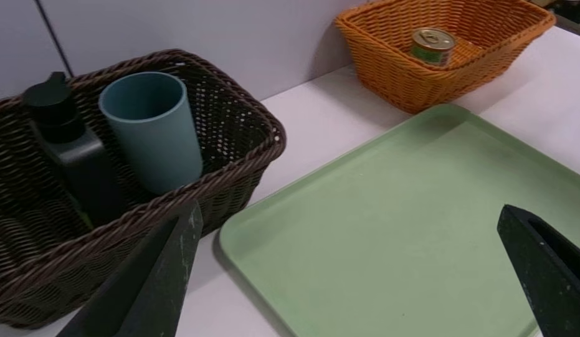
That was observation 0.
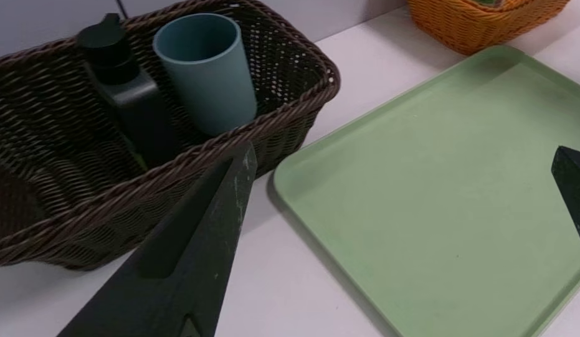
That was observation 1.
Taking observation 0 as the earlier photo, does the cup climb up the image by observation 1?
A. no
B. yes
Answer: B
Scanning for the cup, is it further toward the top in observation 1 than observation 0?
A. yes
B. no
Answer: A
